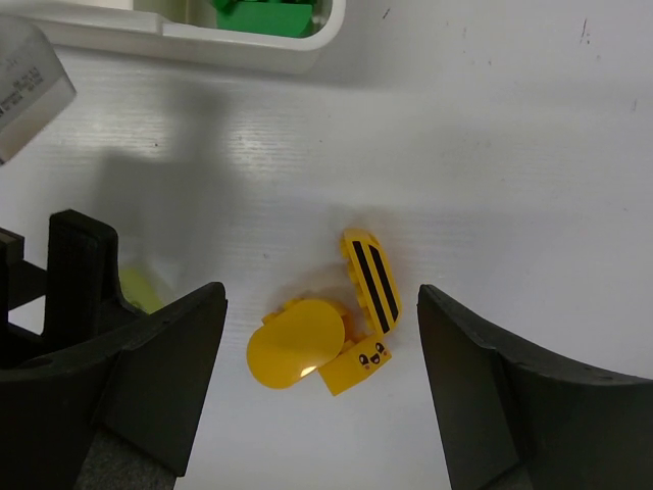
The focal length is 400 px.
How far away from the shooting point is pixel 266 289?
0.860ft

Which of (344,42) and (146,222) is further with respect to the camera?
(146,222)

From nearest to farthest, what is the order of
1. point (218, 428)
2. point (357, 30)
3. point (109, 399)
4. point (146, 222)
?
point (109, 399) < point (357, 30) < point (146, 222) < point (218, 428)

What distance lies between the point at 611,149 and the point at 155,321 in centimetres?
27.2

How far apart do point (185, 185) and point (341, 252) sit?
0.11 meters

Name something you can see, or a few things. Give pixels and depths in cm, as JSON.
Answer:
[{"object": "orange-yellow legos", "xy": [327, 341], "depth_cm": 22.9}]

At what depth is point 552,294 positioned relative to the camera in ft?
0.87

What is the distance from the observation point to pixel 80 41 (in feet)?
0.70

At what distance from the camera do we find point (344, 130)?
242 millimetres

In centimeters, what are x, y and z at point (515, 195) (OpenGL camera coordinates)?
(11.3, 2.9, -25.1)

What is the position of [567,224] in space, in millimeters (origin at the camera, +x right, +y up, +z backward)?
(149, 12, -255)

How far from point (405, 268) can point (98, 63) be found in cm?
22.3

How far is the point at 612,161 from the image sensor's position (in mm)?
247

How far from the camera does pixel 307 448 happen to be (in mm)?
288

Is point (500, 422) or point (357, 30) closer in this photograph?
point (500, 422)

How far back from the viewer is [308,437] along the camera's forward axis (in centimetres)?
28.6

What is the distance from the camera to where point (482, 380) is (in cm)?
8.5

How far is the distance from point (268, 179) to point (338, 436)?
187mm
